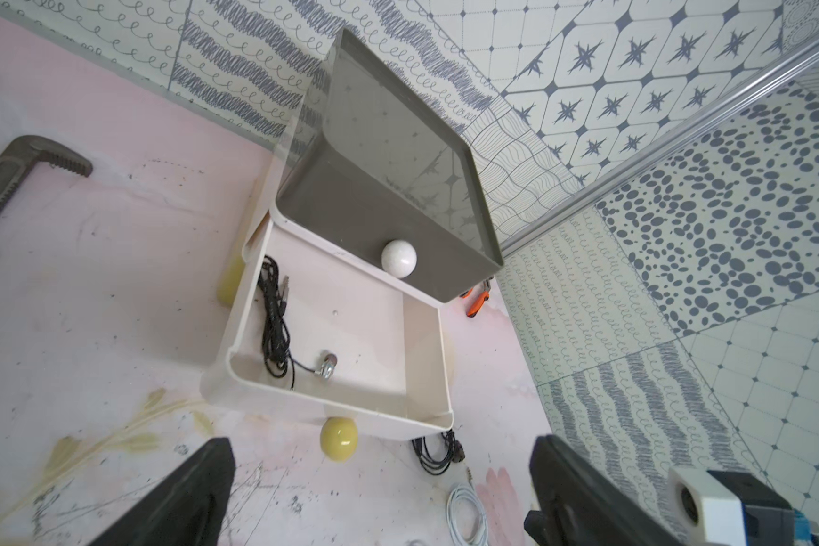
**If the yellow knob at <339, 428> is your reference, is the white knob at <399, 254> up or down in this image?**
up

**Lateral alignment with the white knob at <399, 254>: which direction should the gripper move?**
right

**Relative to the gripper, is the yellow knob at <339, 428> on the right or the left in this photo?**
left

